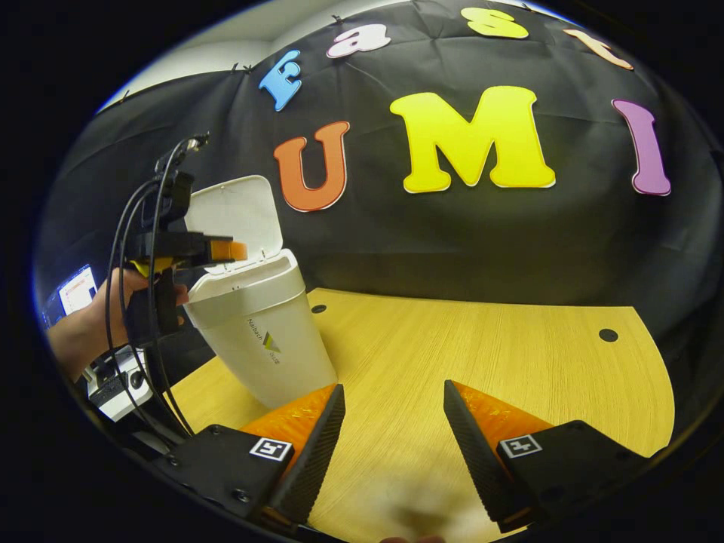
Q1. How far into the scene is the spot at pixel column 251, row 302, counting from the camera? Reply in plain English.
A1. 29.3 centimetres.

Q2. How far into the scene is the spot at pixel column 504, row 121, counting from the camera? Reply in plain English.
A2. 36.0 centimetres.

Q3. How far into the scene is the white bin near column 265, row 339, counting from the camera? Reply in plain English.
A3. 32.2 centimetres.

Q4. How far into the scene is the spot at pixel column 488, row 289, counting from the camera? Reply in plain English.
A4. 57.3 centimetres.

